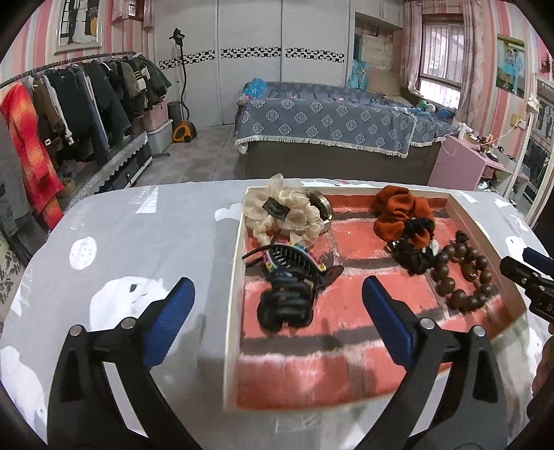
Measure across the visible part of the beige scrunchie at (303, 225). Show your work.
True span ≈ 6.6 cm
Edges: (256, 238), (306, 196)
Span in pixels = √((306 - 256)² + (238 - 196)²) = 65 px
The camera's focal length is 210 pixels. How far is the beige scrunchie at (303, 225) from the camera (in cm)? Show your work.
Distance = focal length · true span / span in pixels = 210 · 6.6 / 65 = 21.3 cm
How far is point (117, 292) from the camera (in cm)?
17.2
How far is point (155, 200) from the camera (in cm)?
29.4
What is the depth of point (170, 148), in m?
2.472
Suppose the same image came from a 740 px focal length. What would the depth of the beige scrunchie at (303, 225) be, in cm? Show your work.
Distance = focal length · true span / span in pixels = 740 · 6.6 / 65 = 75.1 cm
